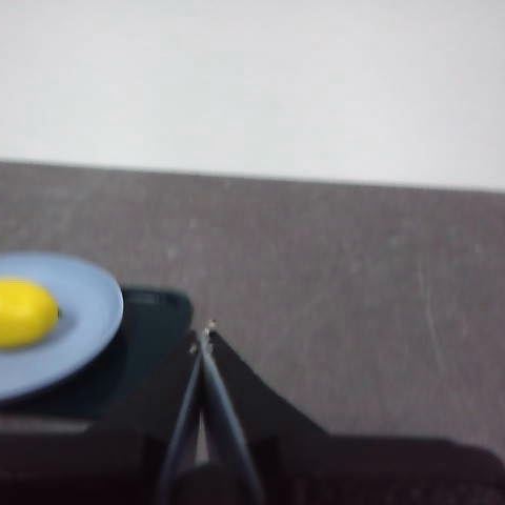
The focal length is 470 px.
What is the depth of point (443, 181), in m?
0.759
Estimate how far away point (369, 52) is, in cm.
67.9
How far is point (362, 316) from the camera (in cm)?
46.2
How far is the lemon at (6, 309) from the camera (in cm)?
37.6
